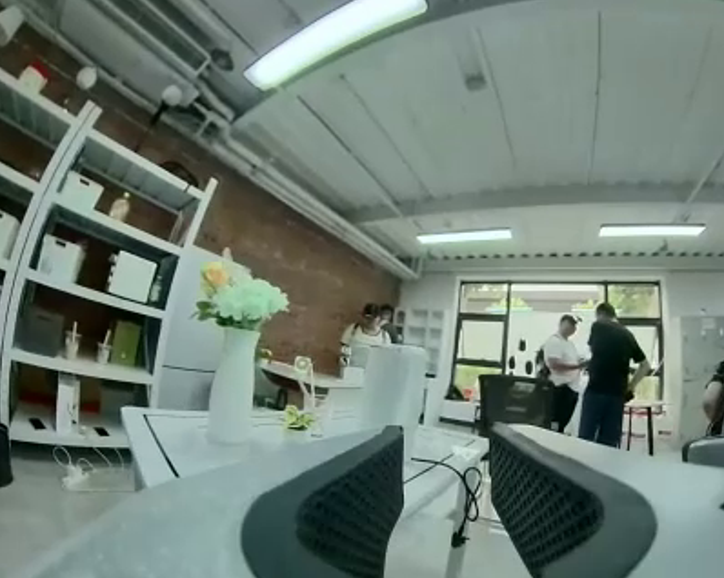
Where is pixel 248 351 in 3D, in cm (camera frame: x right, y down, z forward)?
(-23.8, 12.7, 57.2)

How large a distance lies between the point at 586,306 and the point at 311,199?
13.723 feet

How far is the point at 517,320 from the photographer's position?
12.845 ft

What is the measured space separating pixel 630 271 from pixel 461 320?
2.927 metres

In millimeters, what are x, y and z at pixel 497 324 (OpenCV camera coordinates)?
(2161, 588, 4036)

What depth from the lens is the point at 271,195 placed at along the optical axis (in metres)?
3.045

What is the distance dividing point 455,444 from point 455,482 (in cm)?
21.6

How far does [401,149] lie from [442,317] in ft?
8.750

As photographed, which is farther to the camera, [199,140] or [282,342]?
[282,342]

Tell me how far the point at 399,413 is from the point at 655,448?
158.60 inches

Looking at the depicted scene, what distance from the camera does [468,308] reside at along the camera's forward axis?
4.375 meters

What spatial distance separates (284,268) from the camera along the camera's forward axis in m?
3.233

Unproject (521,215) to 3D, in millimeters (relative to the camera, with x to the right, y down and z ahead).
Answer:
(1885, -923, 2880)

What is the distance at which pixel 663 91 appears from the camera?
2.841 feet

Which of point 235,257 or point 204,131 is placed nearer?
point 204,131

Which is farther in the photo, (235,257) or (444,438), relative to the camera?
(235,257)

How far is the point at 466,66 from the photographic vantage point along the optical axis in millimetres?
1428

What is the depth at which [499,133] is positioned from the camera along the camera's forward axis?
1886 millimetres

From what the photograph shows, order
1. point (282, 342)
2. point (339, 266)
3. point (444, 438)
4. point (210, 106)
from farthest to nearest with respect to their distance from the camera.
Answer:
point (339, 266)
point (282, 342)
point (210, 106)
point (444, 438)

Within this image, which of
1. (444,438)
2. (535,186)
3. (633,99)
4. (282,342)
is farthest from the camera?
(282,342)

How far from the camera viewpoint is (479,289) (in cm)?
435.0

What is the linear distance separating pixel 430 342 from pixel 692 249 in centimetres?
437.3

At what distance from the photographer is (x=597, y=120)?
1.359 m
